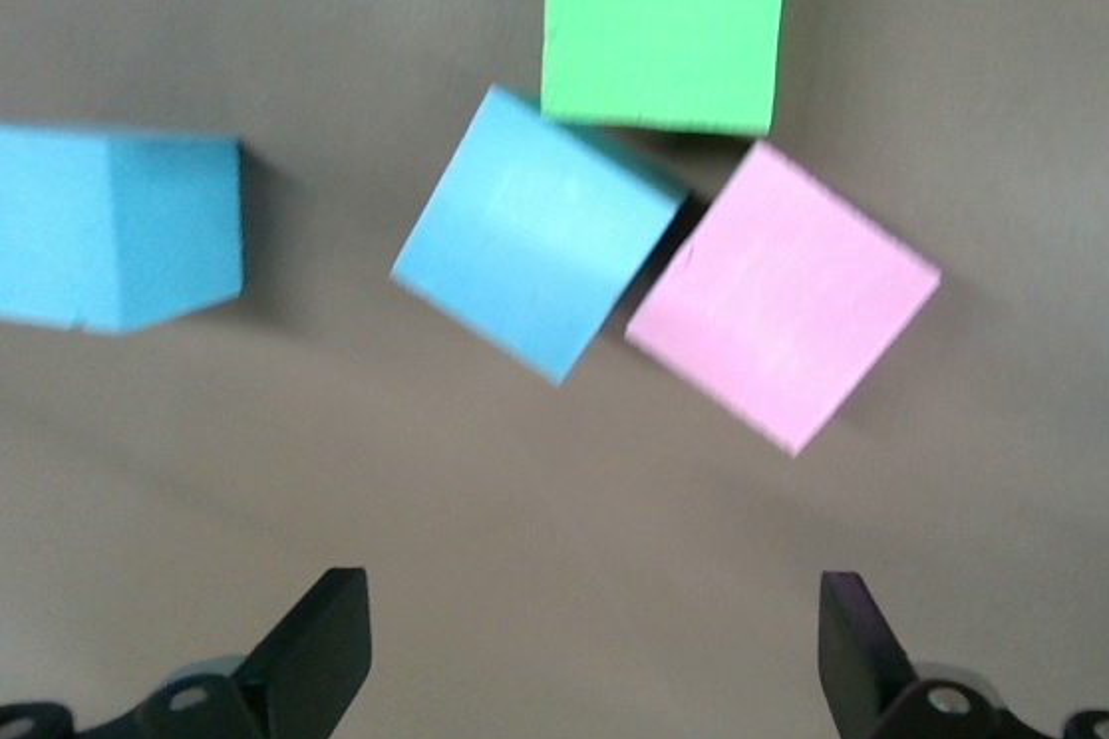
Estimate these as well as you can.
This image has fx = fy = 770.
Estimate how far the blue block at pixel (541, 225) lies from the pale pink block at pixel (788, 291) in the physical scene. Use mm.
roughly 70 millimeters
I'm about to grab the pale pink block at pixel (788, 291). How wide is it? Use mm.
61 millimeters wide.
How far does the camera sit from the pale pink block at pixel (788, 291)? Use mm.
It's 208 millimeters away.
